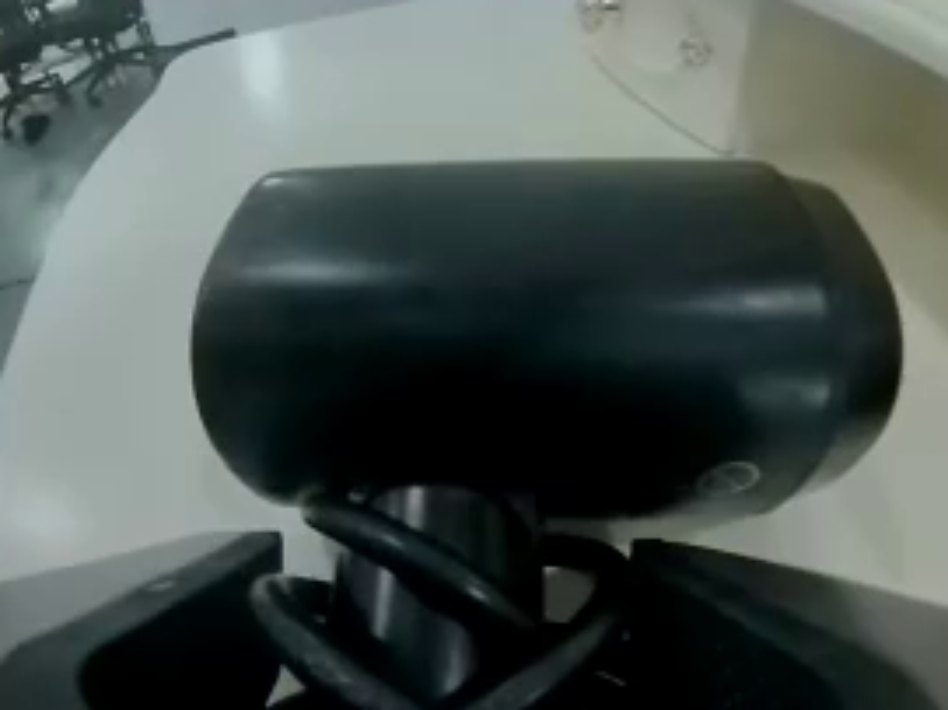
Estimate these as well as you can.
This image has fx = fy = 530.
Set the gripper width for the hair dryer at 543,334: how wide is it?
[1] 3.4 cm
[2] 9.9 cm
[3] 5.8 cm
3
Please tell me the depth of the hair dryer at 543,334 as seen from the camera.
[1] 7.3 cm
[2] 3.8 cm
1
